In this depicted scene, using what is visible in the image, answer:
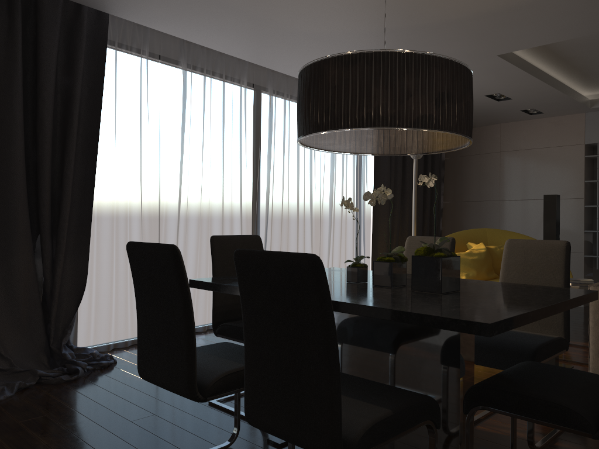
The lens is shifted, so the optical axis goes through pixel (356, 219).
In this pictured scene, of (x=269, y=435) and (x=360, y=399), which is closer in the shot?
(x=360, y=399)

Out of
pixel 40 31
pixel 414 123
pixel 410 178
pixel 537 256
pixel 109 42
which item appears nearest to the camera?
pixel 414 123

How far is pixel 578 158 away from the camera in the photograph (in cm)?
666

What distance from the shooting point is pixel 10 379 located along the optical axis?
10.5 feet

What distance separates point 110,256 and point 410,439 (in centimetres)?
293

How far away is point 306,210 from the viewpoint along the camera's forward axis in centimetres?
606

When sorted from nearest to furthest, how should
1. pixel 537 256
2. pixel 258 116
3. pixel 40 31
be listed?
pixel 537 256
pixel 40 31
pixel 258 116

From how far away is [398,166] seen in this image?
23.1 ft

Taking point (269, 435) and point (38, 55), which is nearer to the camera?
point (269, 435)

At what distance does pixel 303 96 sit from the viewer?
2200 millimetres

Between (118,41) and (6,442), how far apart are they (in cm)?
306

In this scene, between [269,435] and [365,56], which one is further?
[269,435]

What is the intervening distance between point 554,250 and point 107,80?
353cm

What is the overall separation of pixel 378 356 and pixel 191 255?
2908 mm

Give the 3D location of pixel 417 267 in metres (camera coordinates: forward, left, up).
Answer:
(2.16, -0.26, -0.20)

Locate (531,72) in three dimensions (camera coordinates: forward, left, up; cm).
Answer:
(498, -170, 142)

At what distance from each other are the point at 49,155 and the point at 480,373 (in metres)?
3.36

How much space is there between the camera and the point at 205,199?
4861 mm

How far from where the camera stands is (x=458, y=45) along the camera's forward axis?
165 inches

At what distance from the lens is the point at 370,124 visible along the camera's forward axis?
78.5 inches

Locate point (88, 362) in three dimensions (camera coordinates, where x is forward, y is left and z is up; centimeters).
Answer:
(359, 187, -100)

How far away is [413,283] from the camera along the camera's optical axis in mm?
2179

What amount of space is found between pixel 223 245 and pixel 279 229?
2.61 m
